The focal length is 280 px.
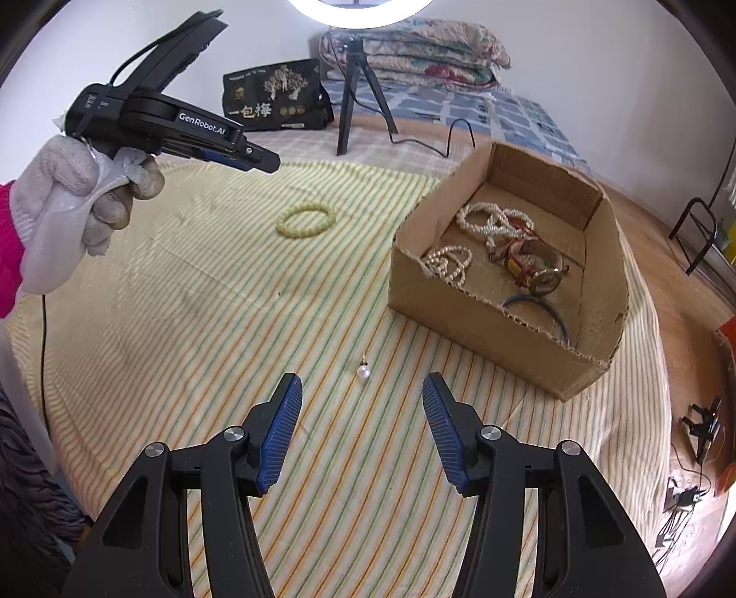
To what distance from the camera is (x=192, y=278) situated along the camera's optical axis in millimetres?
241

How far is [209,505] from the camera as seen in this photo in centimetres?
4.6

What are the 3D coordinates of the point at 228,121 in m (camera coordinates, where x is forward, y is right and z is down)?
(0.135, -0.083, -0.115)

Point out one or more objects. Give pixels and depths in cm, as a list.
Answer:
- cardboard box [465, 294]: 14.7 cm
- small pearl earring [364, 370]: 18.6 cm

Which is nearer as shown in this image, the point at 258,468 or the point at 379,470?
the point at 258,468

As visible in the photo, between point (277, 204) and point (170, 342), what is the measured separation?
19.3 cm

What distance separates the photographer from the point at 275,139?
0.44 m

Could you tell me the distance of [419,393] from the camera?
17.9cm

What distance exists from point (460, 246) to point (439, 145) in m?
0.27

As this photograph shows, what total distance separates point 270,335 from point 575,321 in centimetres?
25.6

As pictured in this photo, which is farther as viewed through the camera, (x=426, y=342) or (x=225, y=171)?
(x=225, y=171)

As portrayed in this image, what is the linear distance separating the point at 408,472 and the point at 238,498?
124 mm

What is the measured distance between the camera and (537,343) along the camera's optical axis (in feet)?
0.44

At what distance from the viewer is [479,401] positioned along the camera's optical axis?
172 millimetres

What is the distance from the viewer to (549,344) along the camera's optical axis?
12.9 cm

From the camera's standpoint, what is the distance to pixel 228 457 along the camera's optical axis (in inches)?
2.52

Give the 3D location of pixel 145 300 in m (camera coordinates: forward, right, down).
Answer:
(0.228, -0.222, -0.006)
